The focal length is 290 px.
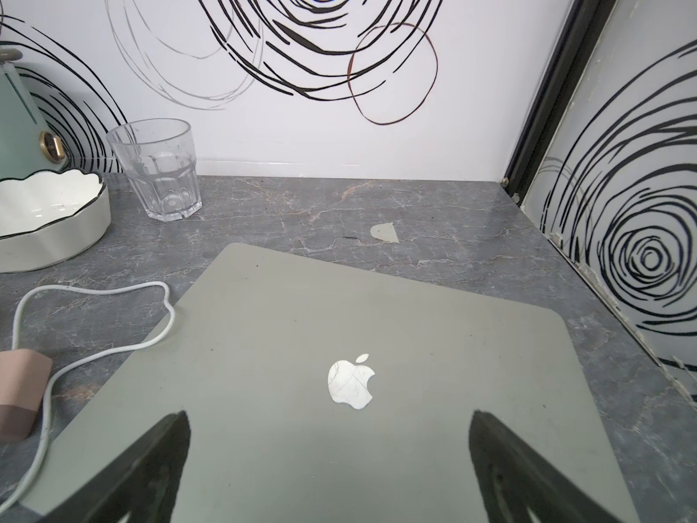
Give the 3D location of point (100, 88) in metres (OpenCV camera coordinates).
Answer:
(-0.366, -0.239, 0.407)

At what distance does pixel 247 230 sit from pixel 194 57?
25.6 centimetres

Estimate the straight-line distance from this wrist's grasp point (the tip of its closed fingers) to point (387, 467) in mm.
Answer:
88

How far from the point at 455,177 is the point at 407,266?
0.866ft

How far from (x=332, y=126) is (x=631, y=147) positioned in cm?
35.4

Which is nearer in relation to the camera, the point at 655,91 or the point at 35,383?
the point at 35,383

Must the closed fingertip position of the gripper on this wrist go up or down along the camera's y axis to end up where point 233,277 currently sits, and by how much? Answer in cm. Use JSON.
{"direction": "up", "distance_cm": 3.7}

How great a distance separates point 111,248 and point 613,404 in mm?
454

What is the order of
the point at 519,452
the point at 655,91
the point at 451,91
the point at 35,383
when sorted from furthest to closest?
1. the point at 451,91
2. the point at 655,91
3. the point at 35,383
4. the point at 519,452

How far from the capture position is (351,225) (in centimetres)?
35.5

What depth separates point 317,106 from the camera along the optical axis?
17.00 inches

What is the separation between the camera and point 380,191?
42.1 cm

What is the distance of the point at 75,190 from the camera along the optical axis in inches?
13.16

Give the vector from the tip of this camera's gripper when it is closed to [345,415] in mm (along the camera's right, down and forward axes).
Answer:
(3, 37, 83)

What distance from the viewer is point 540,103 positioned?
0.420 metres

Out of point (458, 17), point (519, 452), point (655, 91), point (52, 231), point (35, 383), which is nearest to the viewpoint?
point (519, 452)

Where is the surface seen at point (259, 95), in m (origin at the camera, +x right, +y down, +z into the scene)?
(-0.131, -0.228, 0.421)

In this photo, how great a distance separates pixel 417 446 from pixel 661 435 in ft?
0.517

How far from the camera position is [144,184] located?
0.308 metres

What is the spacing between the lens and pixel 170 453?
0.267 ft

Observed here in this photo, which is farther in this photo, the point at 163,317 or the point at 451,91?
the point at 451,91

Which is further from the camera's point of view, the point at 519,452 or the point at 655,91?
the point at 655,91

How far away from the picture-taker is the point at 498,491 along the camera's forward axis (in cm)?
8.6

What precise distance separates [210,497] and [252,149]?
0.434m

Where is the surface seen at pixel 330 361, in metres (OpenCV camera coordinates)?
(-0.013, 0.065, 0.204)

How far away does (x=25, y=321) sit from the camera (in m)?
0.226

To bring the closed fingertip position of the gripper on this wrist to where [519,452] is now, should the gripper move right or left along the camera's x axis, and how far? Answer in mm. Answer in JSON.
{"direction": "right", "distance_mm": 49}
